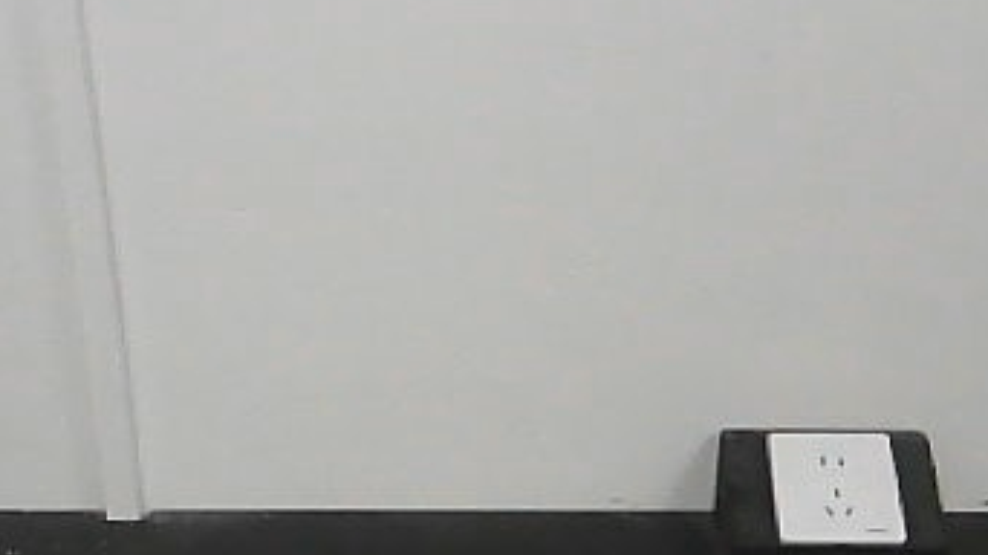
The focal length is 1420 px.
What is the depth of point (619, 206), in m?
0.956
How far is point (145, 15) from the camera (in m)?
0.904
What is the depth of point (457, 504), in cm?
105.0
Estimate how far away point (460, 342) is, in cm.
100.0
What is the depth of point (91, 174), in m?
0.937
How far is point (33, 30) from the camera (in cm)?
91.1
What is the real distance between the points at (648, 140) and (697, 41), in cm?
7.0
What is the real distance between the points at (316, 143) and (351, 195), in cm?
4.2
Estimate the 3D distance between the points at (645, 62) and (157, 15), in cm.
31.3
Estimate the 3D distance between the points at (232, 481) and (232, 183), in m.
0.226
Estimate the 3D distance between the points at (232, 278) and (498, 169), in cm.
19.8
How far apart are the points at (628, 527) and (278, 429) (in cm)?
26.5
